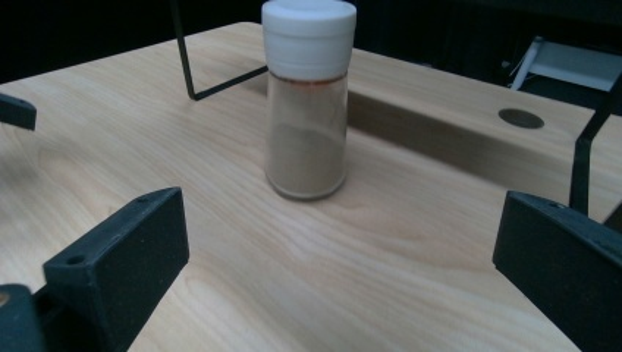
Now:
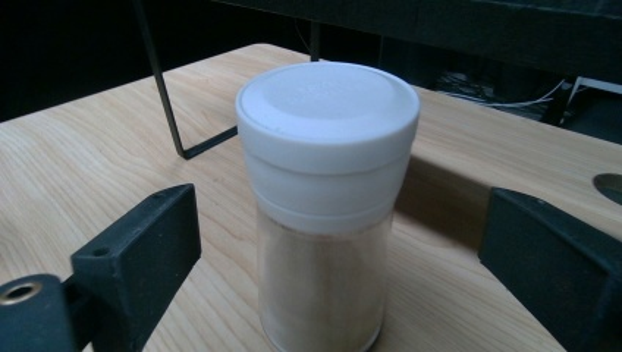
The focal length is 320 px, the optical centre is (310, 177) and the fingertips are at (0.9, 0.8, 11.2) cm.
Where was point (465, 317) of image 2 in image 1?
[400, 180]
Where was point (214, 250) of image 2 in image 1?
[227, 150]
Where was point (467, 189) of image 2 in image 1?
[409, 117]
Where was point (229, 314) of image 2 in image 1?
[243, 182]
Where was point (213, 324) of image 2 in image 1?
[232, 187]
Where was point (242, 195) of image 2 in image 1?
[243, 121]
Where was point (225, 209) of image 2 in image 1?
[231, 128]
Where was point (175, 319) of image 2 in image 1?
[206, 185]
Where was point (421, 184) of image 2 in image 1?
[379, 115]
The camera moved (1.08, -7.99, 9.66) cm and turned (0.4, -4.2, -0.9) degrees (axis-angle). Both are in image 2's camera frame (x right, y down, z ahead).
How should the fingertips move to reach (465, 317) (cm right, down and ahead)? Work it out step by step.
Same point in image 1: (400, 180)
Lens distortion: small
Corrected for the turn = (400, 180) rotated by (-0.4, 4.2, 0.9) degrees = (426, 184)
Disparity in y = 184 - 317 = -133 px
Pixels from centre = 184 - 177 = 7 px
Depth = (focal length × move down - pixels from centre × move ahead) / disparity = (320 × (-7.99) - 7 × 9.66) / (-133) = (-2556.8 - 67.62) / (-133) = -2624.42 / (-133) = 19.7 cm
Right of the camera ≈ 9.7 cm
Down from the camera ≈ 8.8 cm
From the fingertips = (right, down, depth) - fingertips = (9.7, 8.8, 19.7) - (0.9, 0.8, 11.2) = (8.8, 8.0, 8.5) cm
Between the fingers? no
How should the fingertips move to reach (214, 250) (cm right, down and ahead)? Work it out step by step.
Same point in image 1: (227, 150)
Lens distortion: small
Corrected for the turn = (227, 150) rotated by (-0.4, 4.2, 0.9) degrees = (252, 152)
Disparity in y = 152 - 250 = -98 px
Pixels from centre = 152 - 177 = -25 px
Depth = (focal length × move down - pixels from centre × move ahead) / disparity = (320 × (-7.99) - (-25) × 9.66) / (-98) = (-2556.8 - (-241.5)) / (-98) = -2315.3 / (-98) = 23.6 cm
Right of the camera = (x - centre x) × depth / focal length = (214 - 310) × 23.6 / 320 = -7.1 cm
Down from the camera = (y - centre y) × depth / focal length = (250 - 177) × 23.6 / 320 = 5.4 cm
From the fingertips = (right, down, depth) - fingertips = (-7.1, 5.4, 23.6) - (0.9, 0.8, 11.2) = (-8.0, 4.6, 12.4) cm
Between the fingers? no
